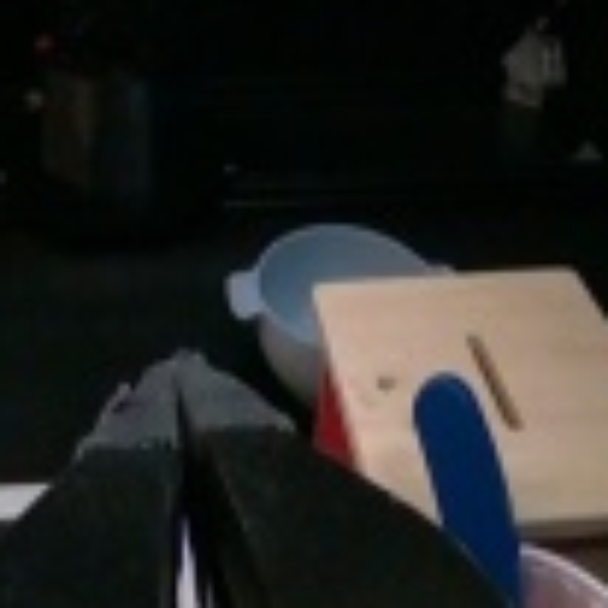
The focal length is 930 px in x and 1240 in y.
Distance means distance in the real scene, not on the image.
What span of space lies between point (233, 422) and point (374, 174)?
0.73 m

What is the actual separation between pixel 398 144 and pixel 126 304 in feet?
1.07

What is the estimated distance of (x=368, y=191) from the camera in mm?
811

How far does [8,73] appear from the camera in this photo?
872 mm

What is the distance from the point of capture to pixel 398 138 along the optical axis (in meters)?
0.90

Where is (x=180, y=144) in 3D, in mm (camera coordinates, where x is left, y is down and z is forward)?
(102, -98, 751)

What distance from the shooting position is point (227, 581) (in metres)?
0.11

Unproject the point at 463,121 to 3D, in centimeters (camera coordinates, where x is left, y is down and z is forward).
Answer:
(-15.0, -13.3, 93.8)

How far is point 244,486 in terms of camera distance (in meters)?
0.10

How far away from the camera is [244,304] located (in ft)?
2.08

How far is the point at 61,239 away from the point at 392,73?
0.40m

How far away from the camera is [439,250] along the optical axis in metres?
0.79

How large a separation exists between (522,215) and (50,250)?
0.41 metres

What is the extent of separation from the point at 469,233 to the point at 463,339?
1.131 feet

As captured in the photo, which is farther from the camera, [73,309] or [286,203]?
[286,203]

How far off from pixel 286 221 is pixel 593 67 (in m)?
0.32

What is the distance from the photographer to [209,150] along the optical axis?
0.81 metres

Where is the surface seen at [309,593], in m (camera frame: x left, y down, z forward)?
(0.000, 0.019, 0.083)

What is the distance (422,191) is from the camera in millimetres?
819
